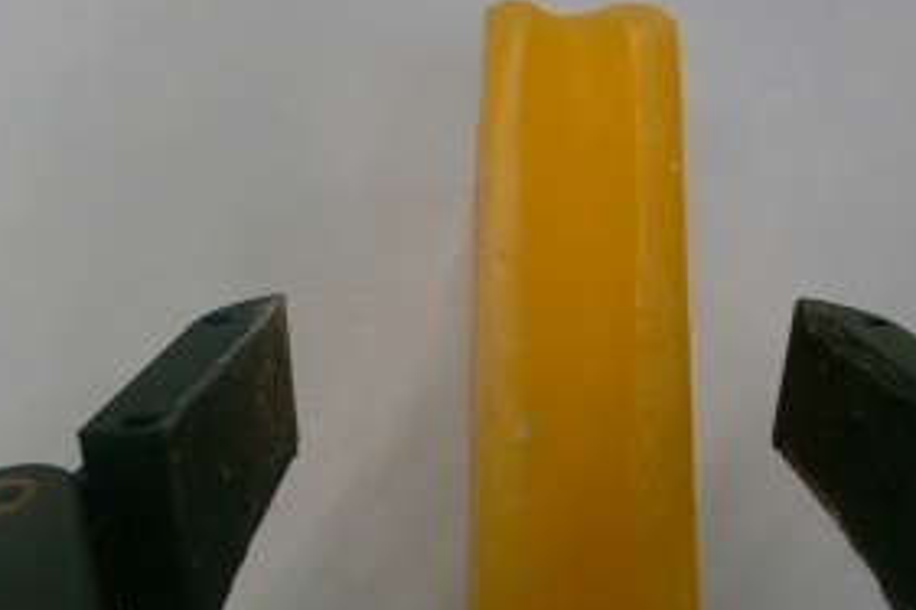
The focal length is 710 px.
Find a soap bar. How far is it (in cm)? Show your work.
Location: (585, 582)
Edge pixels: (474, 375), (689, 375)
Size in pixels = 689 - 474 = 215 px
Actual size ≈ 2.9 cm
Distance = focal length × actual size / size in pixels = 710 × 2.9 / 215 = 9.6 cm
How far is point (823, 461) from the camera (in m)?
0.096
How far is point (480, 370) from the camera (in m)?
0.096
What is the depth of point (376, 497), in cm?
15.7
